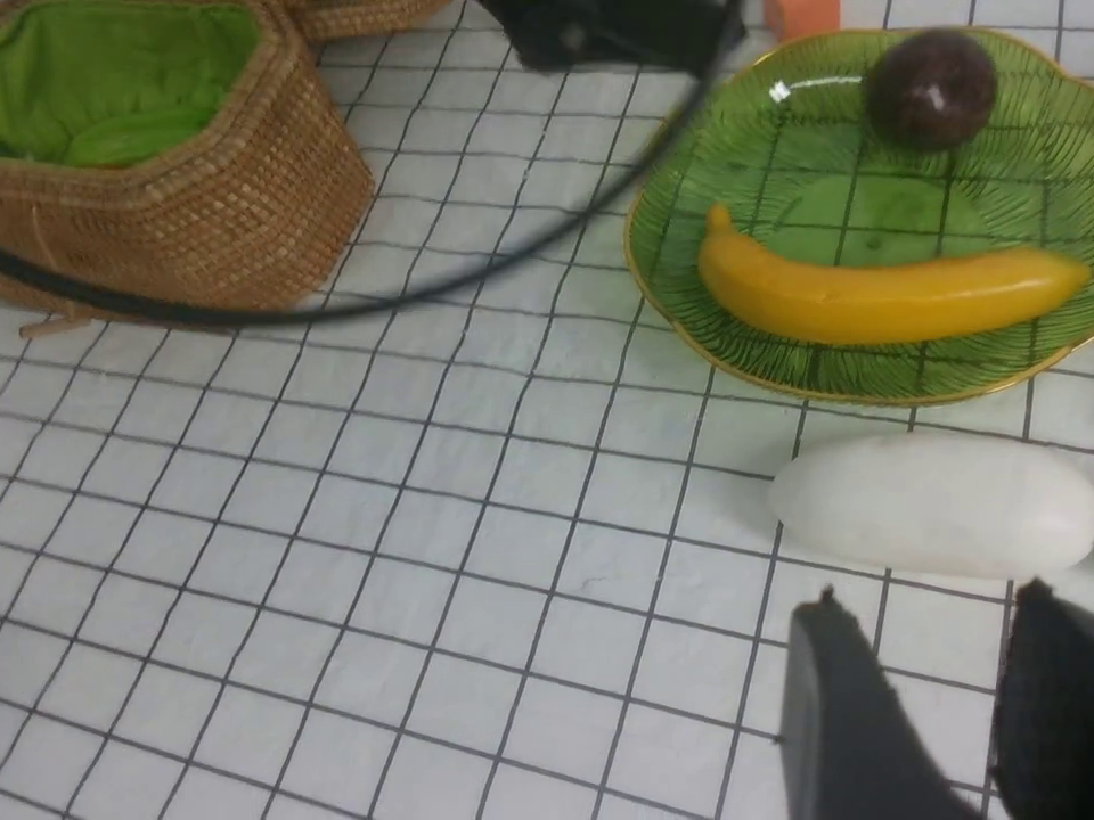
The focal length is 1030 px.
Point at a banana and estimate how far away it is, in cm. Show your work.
Pixel: (931, 300)
Endpoints: (699, 263), (1048, 313)
Span in pixels = sqrt((1048 - 699)**2 + (313 - 263)**2) = 353 px
True span ~ 16.1 cm
Depth = focal length * true span / span in pixels = 1030 * 16.1 / 353 = 47.0 cm
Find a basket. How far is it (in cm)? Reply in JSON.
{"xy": [212, 229], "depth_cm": 55.2}
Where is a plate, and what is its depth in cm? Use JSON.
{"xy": [846, 201], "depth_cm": 56.3}
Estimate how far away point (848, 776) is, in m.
0.080
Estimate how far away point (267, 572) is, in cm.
52.8
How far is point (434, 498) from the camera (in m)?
0.527
